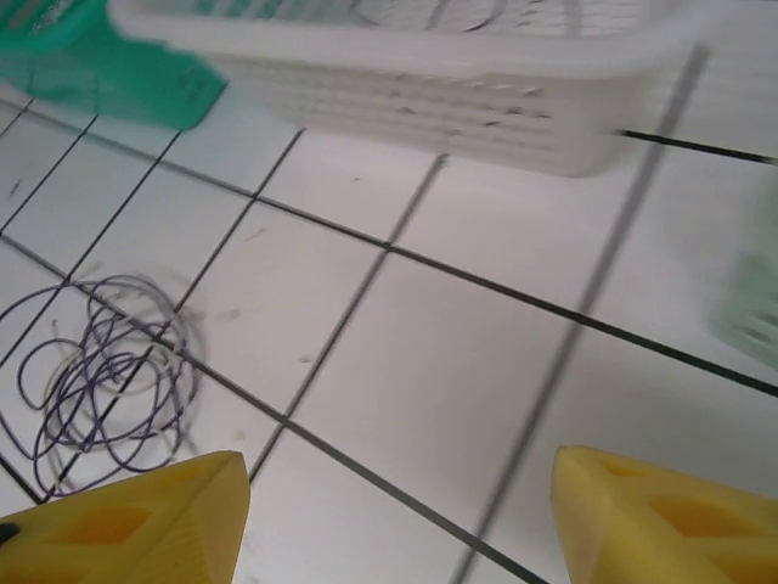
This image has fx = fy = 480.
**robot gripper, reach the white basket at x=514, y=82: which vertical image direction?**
up

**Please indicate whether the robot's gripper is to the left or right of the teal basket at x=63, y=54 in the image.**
right

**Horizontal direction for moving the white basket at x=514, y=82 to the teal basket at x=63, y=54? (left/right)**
left

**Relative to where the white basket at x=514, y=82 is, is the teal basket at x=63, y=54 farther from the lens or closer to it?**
farther

